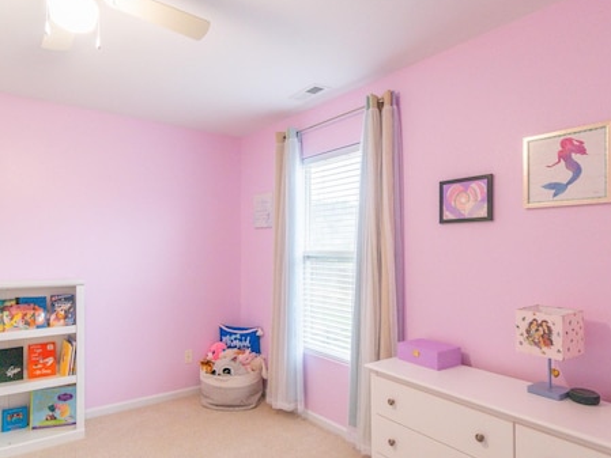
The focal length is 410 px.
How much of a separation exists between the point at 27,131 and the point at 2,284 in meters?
1.13

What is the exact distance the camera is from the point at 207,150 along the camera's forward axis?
393 centimetres

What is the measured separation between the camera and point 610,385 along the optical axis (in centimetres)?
163

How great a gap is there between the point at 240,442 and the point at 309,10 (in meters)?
2.65

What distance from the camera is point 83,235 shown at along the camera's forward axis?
10.7 feet

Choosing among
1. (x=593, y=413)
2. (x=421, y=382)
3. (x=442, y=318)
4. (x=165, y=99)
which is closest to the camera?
(x=593, y=413)

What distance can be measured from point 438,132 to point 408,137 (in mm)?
209

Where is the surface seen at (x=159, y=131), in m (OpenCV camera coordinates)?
(-1.26, -0.84, 3.66)

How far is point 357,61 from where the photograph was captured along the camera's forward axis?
246 cm

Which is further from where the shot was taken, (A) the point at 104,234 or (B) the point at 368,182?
(A) the point at 104,234

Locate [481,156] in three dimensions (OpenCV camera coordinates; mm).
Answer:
(918, -374, 2154)

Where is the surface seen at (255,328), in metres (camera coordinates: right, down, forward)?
(-0.47, 0.93, 3.82)

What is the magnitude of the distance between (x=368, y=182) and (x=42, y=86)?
89.1 inches

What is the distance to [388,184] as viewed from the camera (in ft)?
8.22

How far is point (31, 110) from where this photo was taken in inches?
121

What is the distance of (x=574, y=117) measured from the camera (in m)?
1.80

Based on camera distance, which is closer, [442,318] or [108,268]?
[442,318]

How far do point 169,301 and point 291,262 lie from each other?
123 cm

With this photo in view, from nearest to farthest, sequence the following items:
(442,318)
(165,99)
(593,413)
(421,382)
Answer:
(593,413)
(421,382)
(442,318)
(165,99)

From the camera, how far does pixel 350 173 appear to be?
118 inches

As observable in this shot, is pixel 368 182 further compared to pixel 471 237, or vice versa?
pixel 368 182

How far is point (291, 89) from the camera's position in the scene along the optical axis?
2.88 meters

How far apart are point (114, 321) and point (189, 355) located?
74 centimetres
